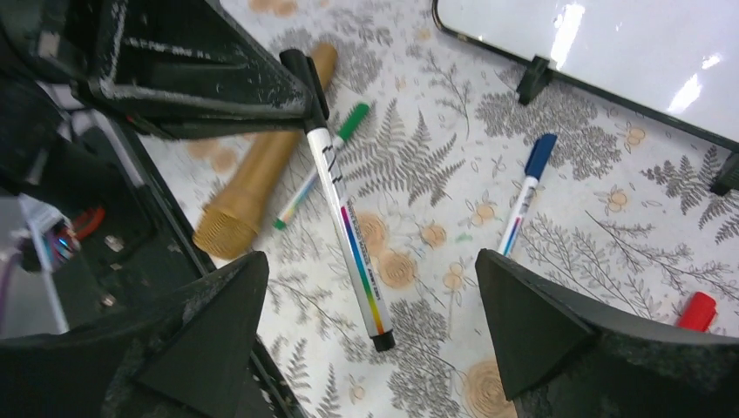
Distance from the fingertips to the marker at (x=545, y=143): 21.2 centimeters.
